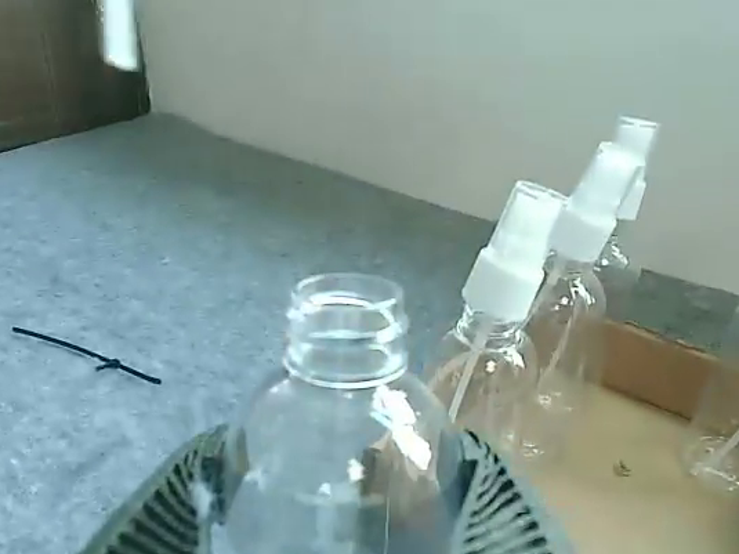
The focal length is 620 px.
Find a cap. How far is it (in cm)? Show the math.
Position in the image: (504, 279)
Endpoints: (489, 314), (543, 188)
Span in pixels = √((543 - 489)² + (314 - 188)²) = 137 px
Actual span ≈ 4.2 cm
Distance = focal length · actual span / span in pixels = 620 · 4.2 / 137 = 19.0 cm
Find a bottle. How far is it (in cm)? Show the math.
Position in the image: (341, 457)
Endpoints: (225, 462), (460, 462)
Span in pixels = 460 - 225 = 235 px
Actual span ≈ 4.2 cm
Distance = focal length · actual span / span in pixels = 620 · 4.2 / 235 = 11.1 cm
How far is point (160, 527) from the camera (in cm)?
9.4
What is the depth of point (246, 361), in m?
0.352
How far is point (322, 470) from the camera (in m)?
0.105
